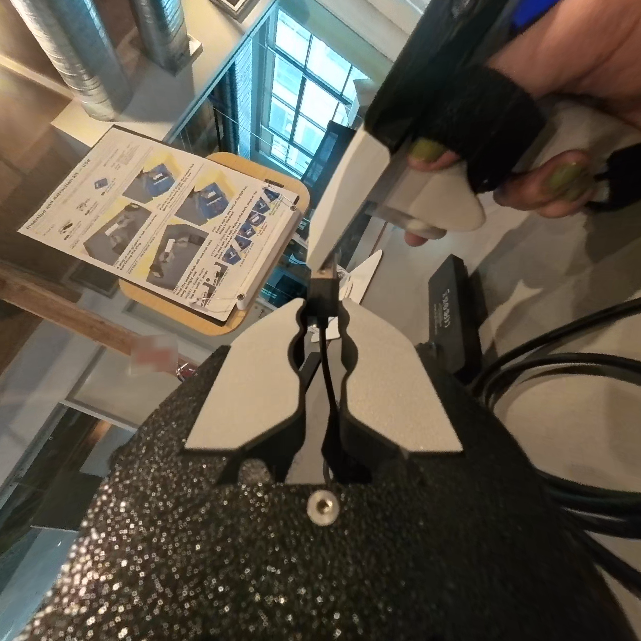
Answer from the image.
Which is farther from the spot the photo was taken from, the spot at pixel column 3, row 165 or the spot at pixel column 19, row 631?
spot at pixel column 19, row 631
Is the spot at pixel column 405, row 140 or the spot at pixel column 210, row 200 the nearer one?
spot at pixel column 405, row 140
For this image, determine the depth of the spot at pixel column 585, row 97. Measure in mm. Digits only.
103
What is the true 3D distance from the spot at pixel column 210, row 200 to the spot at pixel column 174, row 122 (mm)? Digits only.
2913
